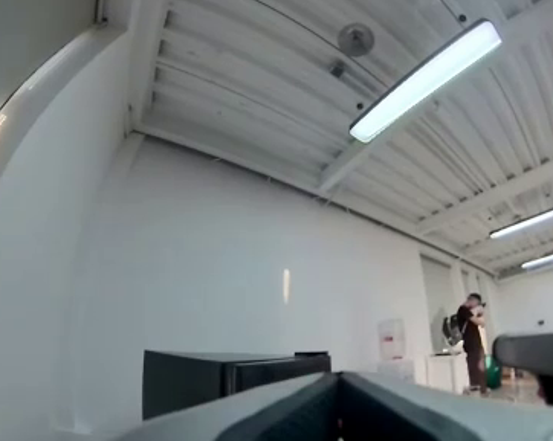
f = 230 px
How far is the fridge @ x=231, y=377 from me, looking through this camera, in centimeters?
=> 35.5 cm
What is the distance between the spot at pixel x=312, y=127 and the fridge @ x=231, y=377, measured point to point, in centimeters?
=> 208.1 cm
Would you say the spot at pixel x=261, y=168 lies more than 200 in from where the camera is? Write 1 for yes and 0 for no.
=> 0
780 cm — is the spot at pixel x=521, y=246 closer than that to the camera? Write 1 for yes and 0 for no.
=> 1
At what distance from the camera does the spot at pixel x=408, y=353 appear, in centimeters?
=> 225.7 cm
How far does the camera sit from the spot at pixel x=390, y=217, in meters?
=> 2.967 m
